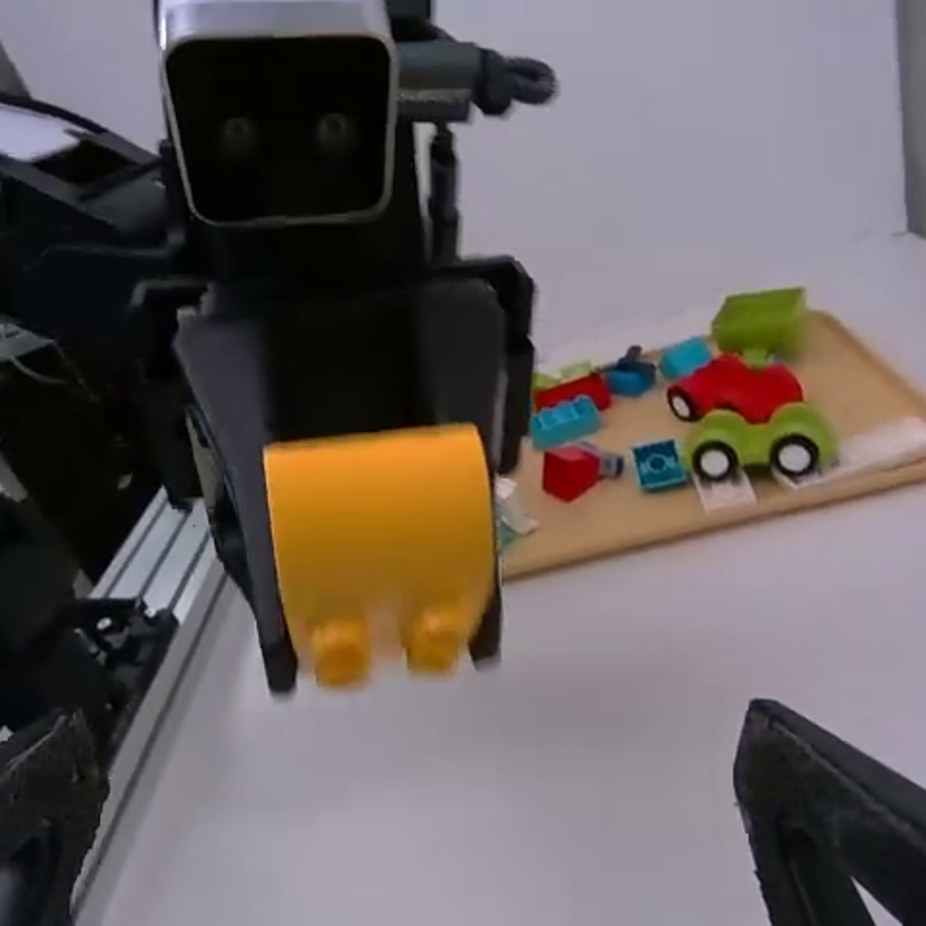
The up/down offset of the curved orange brick at <381, 519> from the tool axis, in the gripper's frame, is 17 mm up.
The lateral shift required before the jaws line up with the curved orange brick at <381, 519> is 5 mm to the left.
Along where the gripper points, the separation between its tips and the curved orange brick at <381, 519> is 28 mm.
